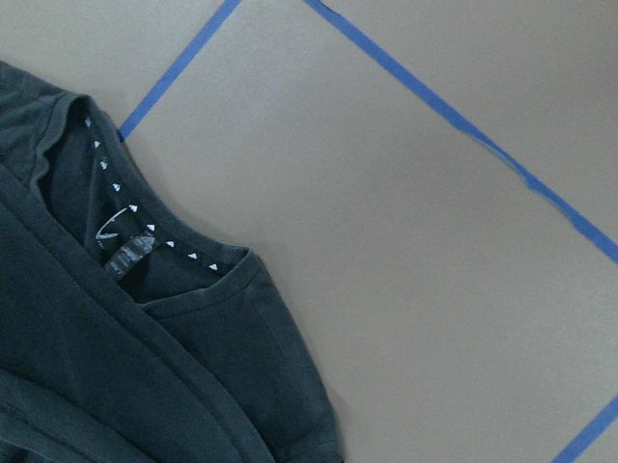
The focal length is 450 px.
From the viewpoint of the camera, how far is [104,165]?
330 mm

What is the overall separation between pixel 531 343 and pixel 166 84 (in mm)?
328

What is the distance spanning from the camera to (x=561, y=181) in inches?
12.19

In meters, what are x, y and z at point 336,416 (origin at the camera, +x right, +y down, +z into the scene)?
(0.019, 0.134, 0.322)

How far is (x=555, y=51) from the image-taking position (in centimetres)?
31.3

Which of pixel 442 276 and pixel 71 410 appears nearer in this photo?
pixel 442 276

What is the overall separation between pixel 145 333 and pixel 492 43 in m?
0.330

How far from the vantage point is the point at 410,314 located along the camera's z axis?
1.047ft

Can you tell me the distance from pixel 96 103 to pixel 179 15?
93 mm

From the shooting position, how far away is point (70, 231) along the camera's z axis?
13.40 inches

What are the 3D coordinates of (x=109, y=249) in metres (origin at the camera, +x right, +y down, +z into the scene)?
(-0.151, 0.015, 0.336)

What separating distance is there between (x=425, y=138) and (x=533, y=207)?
0.089 metres

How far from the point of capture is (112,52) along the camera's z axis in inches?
13.79

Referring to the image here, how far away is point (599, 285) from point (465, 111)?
0.495ft

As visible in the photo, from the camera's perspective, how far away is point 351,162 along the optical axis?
327 mm

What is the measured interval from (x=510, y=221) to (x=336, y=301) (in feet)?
0.442

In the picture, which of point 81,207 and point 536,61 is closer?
point 536,61

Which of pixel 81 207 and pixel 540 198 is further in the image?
pixel 81 207

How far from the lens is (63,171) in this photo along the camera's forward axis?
33.5 centimetres

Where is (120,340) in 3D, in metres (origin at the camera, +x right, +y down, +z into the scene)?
(-0.144, 0.084, 0.338)

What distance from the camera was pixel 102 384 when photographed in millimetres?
340
